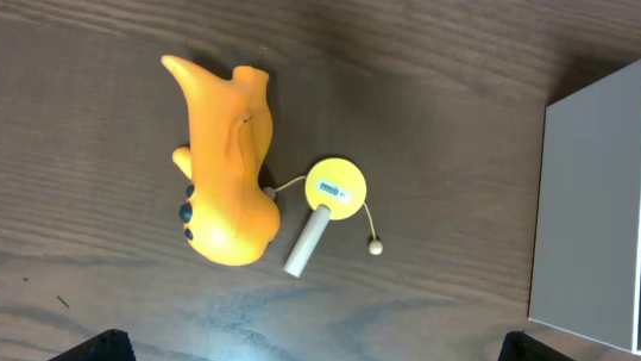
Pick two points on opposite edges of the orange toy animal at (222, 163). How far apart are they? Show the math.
Physical size ≈ 12.9 cm
Edges: (215, 77), (231, 264)
Size in the image = sqrt((231 - 215)^2 + (264 - 77)^2) = 188 px
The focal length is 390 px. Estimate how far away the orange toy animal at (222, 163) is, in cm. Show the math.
Depth = focal length * physical size / size in the image = 390 * 12.9 / 188 = 26.8 cm
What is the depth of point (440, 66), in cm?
33.5
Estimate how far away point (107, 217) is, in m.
0.311
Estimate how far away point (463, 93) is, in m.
0.335
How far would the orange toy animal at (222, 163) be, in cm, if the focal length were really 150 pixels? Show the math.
Depth = focal length * physical size / size in the image = 150 * 12.9 / 188 = 10.3 cm
